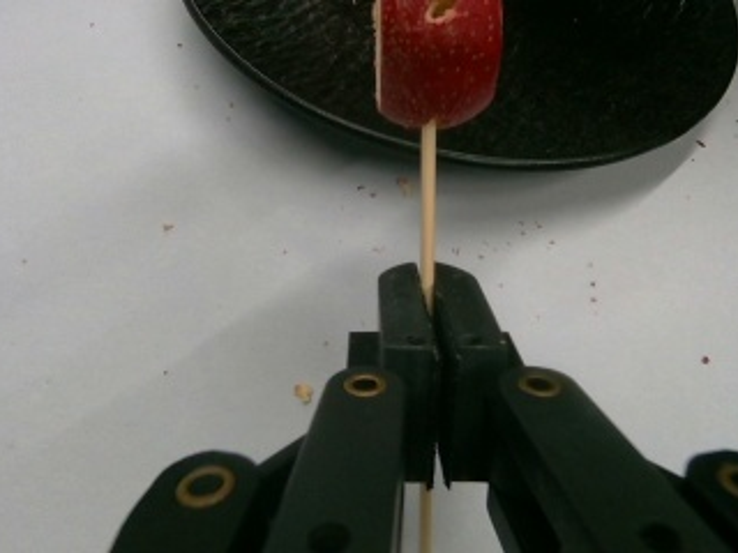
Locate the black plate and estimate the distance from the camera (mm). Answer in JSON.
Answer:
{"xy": [621, 104], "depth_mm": 164}

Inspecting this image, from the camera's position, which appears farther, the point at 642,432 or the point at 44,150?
the point at 44,150

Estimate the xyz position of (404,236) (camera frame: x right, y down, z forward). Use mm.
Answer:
(11, -12, 150)

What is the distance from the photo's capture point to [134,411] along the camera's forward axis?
0.390ft

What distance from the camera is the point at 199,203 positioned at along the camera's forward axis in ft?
0.48

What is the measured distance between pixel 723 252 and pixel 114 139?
0.645 ft

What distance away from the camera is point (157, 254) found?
13.8 cm

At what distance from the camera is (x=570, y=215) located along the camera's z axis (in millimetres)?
160

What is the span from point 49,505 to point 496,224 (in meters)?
0.14

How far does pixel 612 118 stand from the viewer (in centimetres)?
15.8

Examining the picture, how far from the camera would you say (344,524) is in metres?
0.05

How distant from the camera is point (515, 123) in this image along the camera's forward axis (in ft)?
0.51

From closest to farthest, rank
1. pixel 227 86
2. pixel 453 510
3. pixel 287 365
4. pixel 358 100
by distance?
pixel 453 510
pixel 287 365
pixel 358 100
pixel 227 86

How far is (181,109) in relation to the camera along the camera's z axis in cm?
16.4

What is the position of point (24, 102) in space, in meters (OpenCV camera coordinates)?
(-0.110, -0.055, 0.158)

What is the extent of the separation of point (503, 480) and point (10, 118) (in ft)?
0.57

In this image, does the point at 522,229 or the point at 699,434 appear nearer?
the point at 699,434
